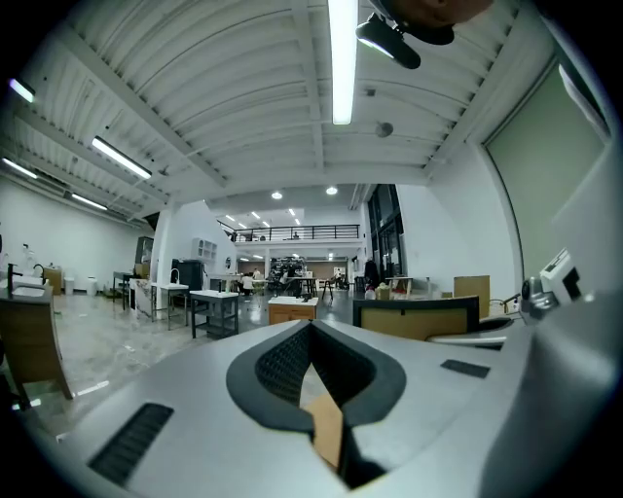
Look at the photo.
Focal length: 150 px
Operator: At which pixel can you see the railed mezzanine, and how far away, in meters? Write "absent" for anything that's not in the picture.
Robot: (298, 231), 5.74 meters
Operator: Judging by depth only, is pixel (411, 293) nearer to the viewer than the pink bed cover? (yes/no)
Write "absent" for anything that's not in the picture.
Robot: absent
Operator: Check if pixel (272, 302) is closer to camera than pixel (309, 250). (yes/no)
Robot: Yes
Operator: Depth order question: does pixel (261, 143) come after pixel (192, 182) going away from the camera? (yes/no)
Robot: No
